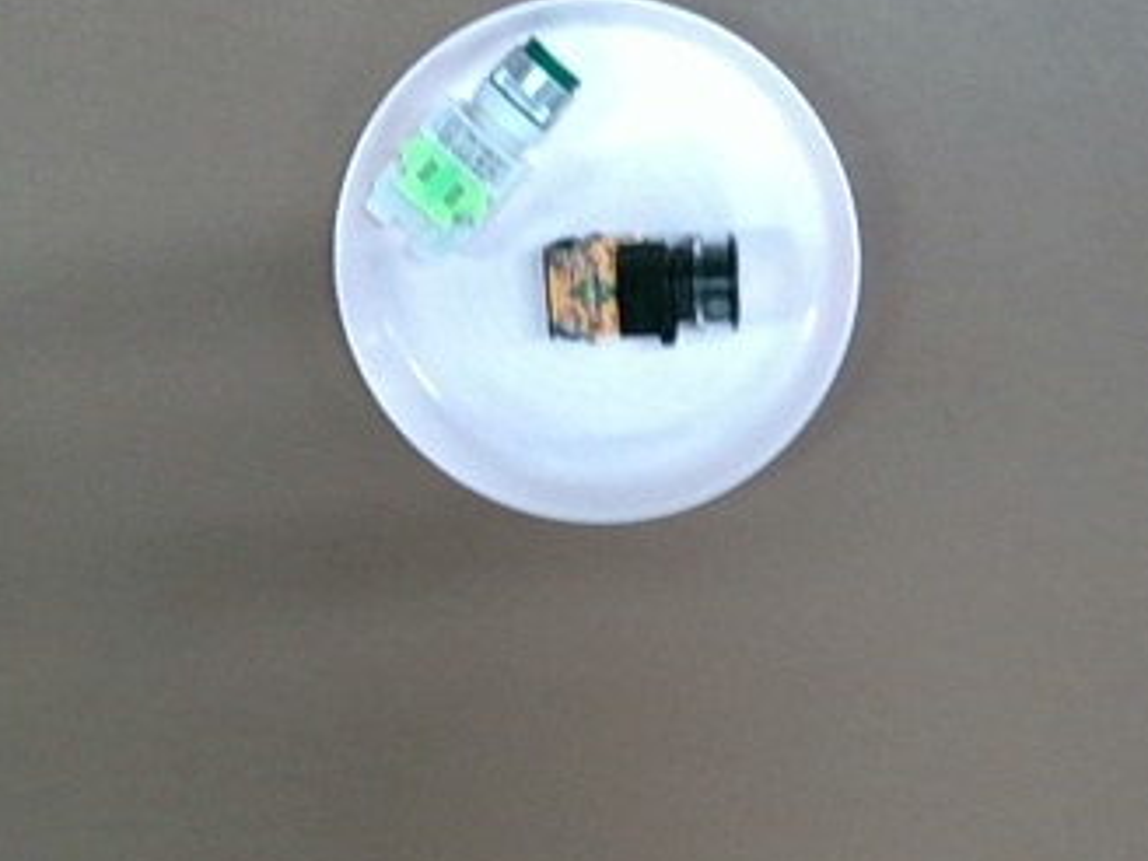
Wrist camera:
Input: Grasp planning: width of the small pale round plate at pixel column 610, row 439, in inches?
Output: 7.3 inches
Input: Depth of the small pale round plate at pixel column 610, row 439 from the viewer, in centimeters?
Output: 50.7 centimeters
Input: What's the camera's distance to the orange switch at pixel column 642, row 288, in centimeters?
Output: 46.6 centimeters
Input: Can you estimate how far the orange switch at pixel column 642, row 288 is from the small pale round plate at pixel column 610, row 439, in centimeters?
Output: 6.7 centimeters
